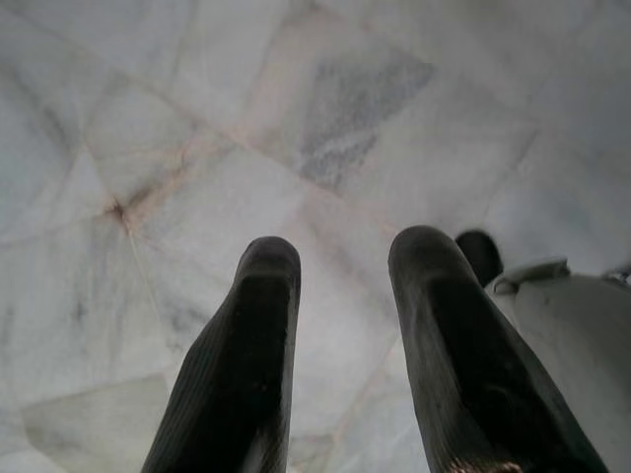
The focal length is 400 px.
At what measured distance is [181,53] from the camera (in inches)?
26.32

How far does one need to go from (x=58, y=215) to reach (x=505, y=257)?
0.78 meters

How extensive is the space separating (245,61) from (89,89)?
297 millimetres

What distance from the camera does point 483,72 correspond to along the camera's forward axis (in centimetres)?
58.9

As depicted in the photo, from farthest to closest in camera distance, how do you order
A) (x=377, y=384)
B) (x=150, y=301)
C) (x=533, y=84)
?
1. (x=150, y=301)
2. (x=377, y=384)
3. (x=533, y=84)

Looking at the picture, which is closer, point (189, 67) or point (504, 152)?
point (504, 152)

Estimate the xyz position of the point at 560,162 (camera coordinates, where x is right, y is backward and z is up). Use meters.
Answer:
(0.351, -0.582, 0.108)

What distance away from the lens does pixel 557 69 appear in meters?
0.57

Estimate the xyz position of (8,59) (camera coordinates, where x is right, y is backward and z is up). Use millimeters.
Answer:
(-584, -752, 332)

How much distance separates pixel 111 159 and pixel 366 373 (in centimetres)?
57.6

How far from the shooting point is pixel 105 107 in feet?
2.31

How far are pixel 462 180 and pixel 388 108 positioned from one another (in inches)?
6.20

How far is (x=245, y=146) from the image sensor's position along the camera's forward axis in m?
0.66

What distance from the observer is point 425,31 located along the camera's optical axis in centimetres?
59.8

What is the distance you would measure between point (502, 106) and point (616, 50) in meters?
0.16

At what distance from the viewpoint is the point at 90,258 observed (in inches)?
28.98

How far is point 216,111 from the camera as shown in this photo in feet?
2.18

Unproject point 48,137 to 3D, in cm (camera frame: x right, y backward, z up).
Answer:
(-49.6, -73.1, 18.1)

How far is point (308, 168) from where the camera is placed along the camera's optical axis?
2.123 ft

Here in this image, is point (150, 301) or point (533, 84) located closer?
point (533, 84)

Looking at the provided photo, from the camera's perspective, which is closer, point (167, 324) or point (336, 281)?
point (336, 281)

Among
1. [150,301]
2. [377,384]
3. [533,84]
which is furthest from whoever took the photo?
[150,301]

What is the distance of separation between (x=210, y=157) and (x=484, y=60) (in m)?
0.45
